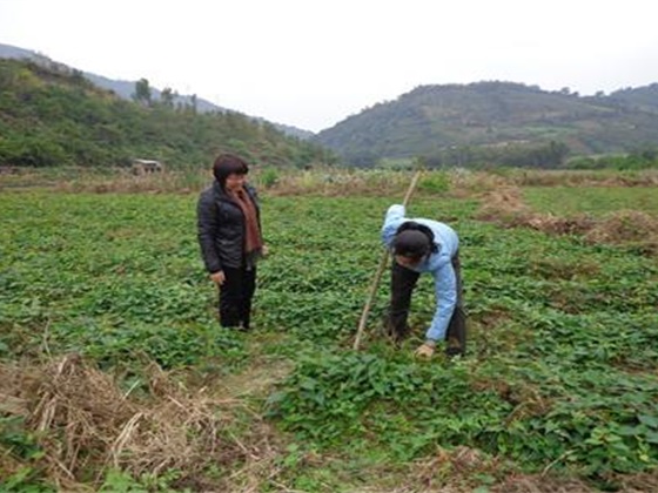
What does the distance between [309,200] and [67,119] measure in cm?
4582

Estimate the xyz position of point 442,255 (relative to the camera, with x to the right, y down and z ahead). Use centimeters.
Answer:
(87, 7, 452)

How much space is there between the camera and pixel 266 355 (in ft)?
16.6

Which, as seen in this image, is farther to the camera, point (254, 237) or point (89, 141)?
point (89, 141)

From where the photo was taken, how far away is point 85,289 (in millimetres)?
7261

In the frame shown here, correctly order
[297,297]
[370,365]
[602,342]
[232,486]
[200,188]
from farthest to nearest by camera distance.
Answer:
[200,188]
[297,297]
[602,342]
[370,365]
[232,486]

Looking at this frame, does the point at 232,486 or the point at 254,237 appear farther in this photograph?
the point at 254,237

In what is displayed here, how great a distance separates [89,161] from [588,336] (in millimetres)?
53070

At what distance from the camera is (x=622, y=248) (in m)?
9.88

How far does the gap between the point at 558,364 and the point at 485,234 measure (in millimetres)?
6848

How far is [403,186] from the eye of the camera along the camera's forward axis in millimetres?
25057

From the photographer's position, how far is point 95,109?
63.2 metres

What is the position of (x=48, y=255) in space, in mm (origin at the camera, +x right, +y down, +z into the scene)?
(-4459, 140, 9355)

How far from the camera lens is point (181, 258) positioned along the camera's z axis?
9.09m

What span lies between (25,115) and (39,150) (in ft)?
33.2

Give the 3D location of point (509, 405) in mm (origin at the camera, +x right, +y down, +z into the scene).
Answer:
(1161, 1025, 3810)

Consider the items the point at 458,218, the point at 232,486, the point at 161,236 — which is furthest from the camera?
the point at 458,218

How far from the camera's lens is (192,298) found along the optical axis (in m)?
6.61

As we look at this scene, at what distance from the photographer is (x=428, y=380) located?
4.15m

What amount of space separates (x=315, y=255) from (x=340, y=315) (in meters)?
3.41

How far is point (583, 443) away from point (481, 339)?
207cm

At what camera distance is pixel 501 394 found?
3.94 m

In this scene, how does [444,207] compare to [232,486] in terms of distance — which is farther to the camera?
[444,207]
